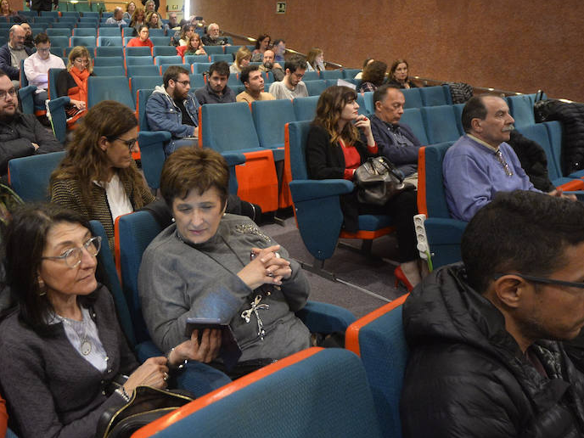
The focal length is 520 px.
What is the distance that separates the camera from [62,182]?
195 centimetres

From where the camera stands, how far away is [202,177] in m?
1.51

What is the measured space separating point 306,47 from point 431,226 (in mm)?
8457

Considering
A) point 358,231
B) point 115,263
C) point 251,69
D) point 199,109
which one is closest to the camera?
point 115,263

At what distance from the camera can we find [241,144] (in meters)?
4.09

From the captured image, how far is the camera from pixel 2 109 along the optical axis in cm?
284

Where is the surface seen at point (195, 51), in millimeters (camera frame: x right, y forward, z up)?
(-1565, 8111, 2659)

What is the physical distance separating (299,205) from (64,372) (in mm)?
2166

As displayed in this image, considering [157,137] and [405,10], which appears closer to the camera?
[157,137]

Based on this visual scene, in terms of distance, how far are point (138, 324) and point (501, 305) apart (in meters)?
1.04

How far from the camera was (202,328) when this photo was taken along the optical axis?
1294 millimetres

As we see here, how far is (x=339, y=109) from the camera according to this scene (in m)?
3.30

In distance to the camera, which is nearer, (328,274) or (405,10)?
(328,274)

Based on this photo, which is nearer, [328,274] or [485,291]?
[485,291]

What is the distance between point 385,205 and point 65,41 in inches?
265

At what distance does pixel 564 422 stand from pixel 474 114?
2034 millimetres

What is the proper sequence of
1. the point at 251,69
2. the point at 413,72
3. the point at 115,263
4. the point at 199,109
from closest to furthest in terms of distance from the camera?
the point at 115,263 → the point at 199,109 → the point at 251,69 → the point at 413,72

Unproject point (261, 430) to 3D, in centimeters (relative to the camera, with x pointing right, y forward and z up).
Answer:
(-5, 80, -33)

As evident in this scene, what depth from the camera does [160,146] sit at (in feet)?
12.7

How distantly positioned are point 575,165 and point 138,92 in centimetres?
354

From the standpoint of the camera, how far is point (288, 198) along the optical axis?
415cm

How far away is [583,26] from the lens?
636cm

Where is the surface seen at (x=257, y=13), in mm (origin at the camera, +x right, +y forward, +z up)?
(-853, 11778, 4630)
